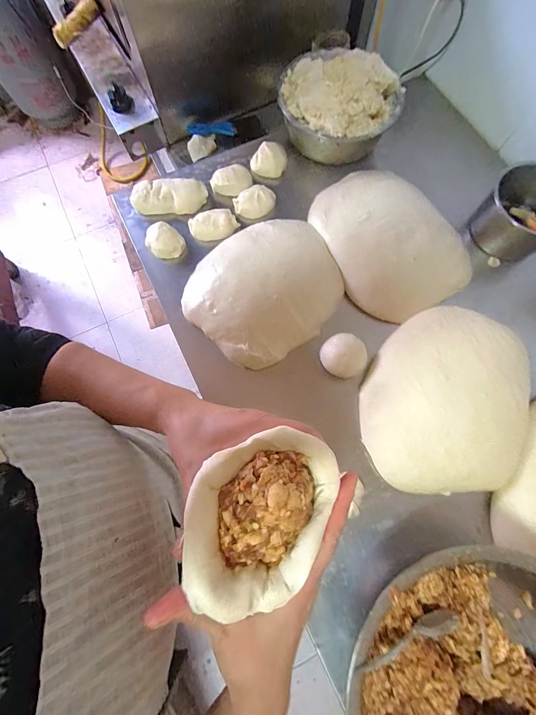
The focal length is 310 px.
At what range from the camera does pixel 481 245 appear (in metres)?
0.652

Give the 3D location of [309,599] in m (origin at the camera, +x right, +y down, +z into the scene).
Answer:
(0.027, 0.157, 0.203)

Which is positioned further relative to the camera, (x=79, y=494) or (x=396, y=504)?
(x=396, y=504)

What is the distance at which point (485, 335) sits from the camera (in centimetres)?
51.3

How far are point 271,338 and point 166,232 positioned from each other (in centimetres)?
29.6

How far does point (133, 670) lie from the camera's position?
0.196 m

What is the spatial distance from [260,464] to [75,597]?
0.131 metres

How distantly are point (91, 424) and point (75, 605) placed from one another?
0.402 feet

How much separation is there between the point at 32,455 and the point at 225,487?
123mm

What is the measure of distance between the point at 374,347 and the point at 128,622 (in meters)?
0.520

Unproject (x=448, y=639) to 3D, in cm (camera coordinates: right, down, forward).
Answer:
(24.6, 38.5, 42.8)

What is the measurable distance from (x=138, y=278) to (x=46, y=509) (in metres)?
1.532

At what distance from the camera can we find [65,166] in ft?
5.855

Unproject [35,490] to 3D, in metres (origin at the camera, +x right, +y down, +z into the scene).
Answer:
(-0.136, 0.078, 0.184)

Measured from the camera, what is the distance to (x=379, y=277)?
0.582 meters

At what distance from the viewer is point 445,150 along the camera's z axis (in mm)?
747

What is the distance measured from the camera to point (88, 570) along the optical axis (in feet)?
0.642

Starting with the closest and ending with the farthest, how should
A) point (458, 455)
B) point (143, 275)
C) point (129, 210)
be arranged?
point (458, 455) → point (129, 210) → point (143, 275)

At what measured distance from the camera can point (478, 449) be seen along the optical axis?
1.566 feet

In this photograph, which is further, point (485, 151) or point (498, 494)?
point (485, 151)

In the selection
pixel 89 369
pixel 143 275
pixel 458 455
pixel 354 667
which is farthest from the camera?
pixel 143 275

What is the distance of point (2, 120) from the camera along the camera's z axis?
192.0cm

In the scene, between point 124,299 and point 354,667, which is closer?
point 354,667
